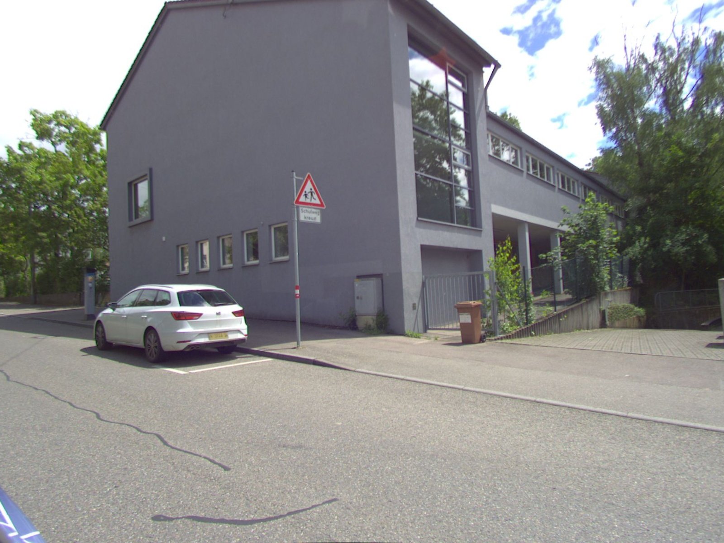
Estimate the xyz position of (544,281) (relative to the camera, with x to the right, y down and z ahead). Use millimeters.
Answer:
(5459, 282, 13661)

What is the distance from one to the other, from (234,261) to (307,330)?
5.59 metres

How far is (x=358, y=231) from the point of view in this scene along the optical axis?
12586 millimetres

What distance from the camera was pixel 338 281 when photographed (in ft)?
42.8

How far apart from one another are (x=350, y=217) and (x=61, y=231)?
24867mm

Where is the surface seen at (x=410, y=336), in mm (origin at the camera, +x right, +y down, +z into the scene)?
(1189, 1554, 11119)

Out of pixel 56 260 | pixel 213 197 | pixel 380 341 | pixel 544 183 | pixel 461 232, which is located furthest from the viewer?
pixel 56 260

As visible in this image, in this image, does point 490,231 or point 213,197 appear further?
point 213,197

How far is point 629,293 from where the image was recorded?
73.6 feet

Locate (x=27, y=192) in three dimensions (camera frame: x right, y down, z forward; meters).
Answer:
(-23.57, -5.41, 31.22)

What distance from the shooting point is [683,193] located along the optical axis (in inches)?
976

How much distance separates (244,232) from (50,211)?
1994cm

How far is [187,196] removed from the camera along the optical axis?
1859 cm

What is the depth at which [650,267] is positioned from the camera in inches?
902

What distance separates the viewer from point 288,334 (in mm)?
11317

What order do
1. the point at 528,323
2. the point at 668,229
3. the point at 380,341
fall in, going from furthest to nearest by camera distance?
the point at 668,229
the point at 528,323
the point at 380,341

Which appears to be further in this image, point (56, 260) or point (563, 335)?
point (56, 260)

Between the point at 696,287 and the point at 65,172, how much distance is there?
4094 cm

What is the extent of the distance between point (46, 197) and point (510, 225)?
28.3 m

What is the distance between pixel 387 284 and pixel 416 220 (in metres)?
1.90

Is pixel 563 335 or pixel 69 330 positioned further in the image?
pixel 69 330

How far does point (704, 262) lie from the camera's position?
26590 mm

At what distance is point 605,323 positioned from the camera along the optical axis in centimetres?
1816
